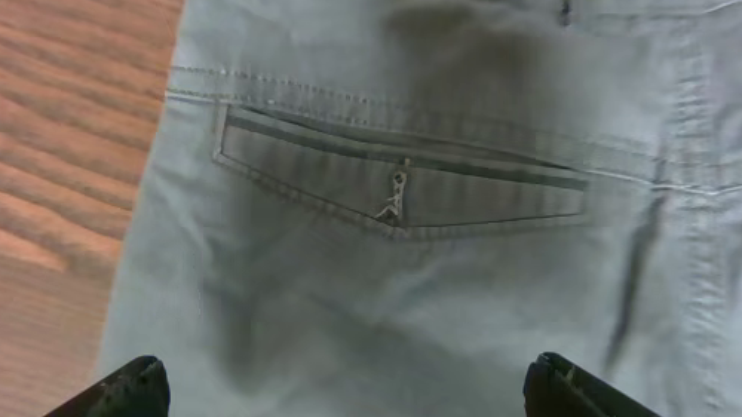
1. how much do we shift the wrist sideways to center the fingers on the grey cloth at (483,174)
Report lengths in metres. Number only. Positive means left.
-0.050
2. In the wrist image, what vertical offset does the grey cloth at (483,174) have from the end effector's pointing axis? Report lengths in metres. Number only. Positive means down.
-0.005
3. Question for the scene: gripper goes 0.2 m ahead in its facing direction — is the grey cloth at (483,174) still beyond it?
no
